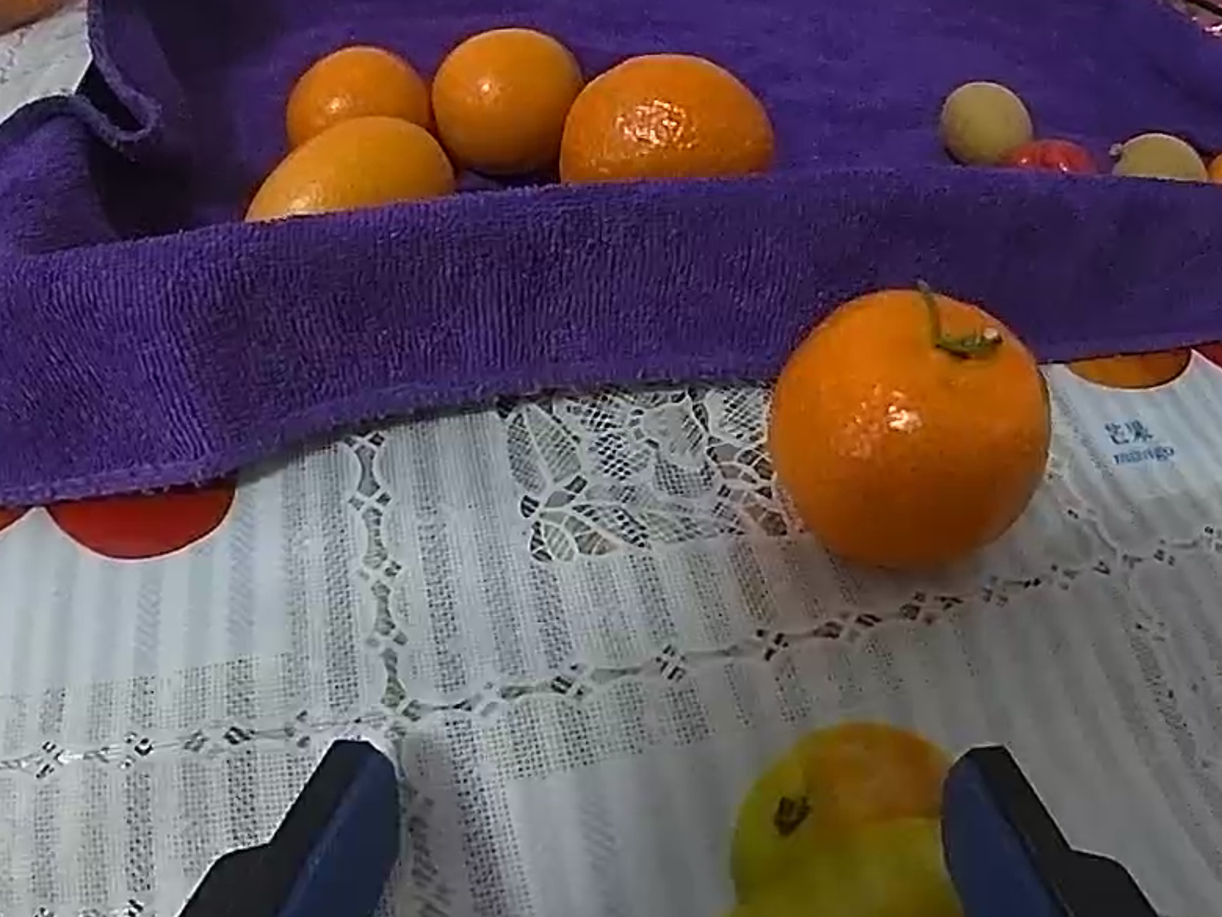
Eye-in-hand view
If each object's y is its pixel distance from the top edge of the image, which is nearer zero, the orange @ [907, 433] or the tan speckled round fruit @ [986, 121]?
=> the tan speckled round fruit
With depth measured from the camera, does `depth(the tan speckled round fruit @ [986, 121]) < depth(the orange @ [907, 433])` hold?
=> no
